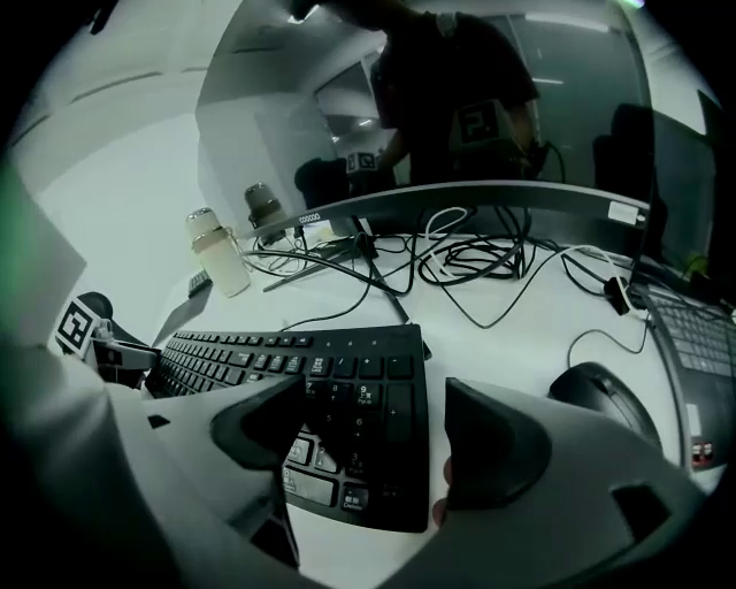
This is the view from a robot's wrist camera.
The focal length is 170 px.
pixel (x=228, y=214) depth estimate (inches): 61.5
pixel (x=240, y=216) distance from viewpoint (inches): 65.9
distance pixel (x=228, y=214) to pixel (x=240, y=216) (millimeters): 151
